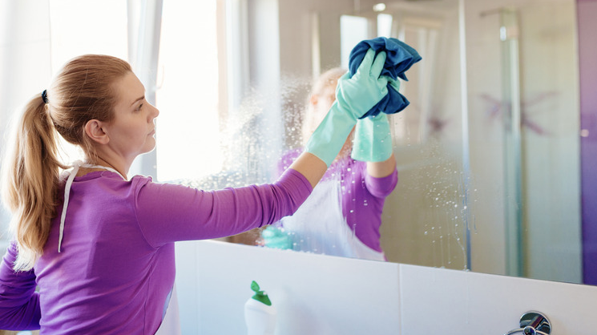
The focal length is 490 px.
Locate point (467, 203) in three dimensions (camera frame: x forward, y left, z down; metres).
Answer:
(0.99, -0.34, 0.07)

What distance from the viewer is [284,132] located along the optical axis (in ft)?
4.05

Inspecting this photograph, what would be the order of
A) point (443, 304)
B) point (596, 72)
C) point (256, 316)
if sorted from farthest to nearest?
1. point (256, 316)
2. point (443, 304)
3. point (596, 72)

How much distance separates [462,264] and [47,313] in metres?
0.81

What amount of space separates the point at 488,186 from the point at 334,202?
354mm

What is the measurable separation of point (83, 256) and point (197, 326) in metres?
0.69

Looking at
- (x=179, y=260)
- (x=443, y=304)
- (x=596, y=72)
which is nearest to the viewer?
(x=596, y=72)

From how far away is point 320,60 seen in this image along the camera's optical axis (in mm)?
1142

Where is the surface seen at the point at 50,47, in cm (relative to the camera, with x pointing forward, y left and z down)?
(169, 86, -42)

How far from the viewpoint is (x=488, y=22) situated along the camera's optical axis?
0.93 metres

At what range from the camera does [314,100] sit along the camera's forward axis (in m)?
1.16

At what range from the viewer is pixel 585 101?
86 cm

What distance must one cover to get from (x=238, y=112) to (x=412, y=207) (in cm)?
53

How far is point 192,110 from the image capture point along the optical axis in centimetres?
139

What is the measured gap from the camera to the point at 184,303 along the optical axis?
1.48 m

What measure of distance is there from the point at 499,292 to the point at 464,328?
112mm

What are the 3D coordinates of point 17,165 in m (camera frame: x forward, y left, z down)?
(0.90, 0.52, 0.00)

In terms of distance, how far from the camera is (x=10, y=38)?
5.89ft

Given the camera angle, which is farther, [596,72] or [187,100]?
[187,100]

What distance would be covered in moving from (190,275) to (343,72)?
2.53ft

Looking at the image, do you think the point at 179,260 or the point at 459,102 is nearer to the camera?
the point at 459,102

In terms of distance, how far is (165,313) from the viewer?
3.35 ft

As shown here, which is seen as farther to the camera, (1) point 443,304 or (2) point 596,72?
(1) point 443,304
